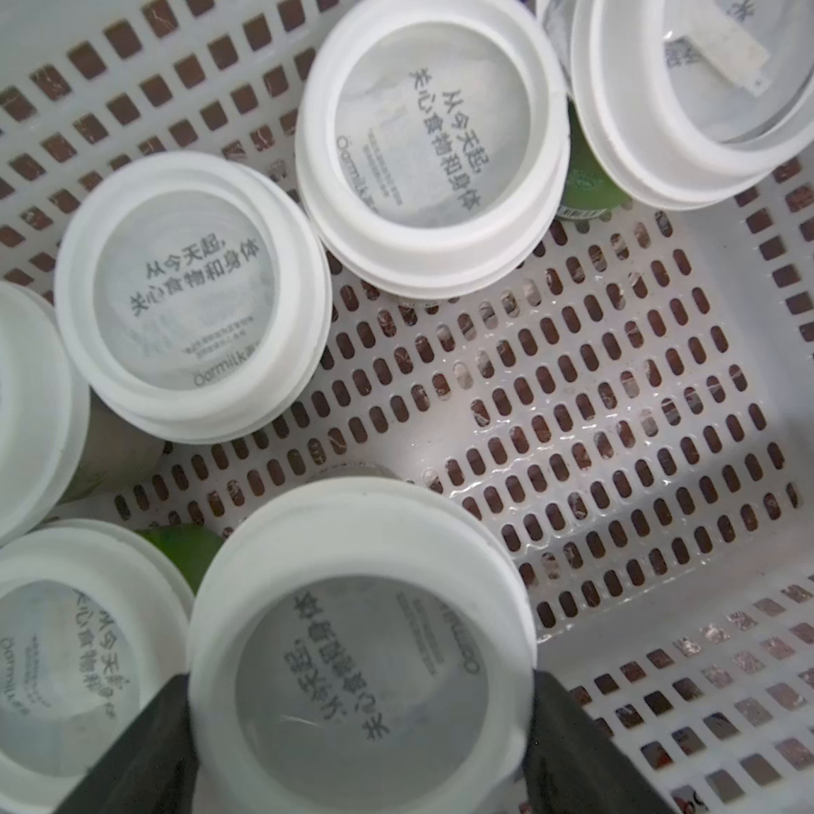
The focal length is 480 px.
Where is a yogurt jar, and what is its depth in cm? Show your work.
Location: (360, 662)
Edges: (189, 662), (536, 662)
Span in the image = 536 − 189 = 347 px
True span ≈ 6.1 cm
Distance = focal length × true span / span in the image = 480 × 6.1 / 347 = 8.4 cm
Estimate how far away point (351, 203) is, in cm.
11.6
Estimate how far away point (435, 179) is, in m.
0.124
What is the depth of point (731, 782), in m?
0.130
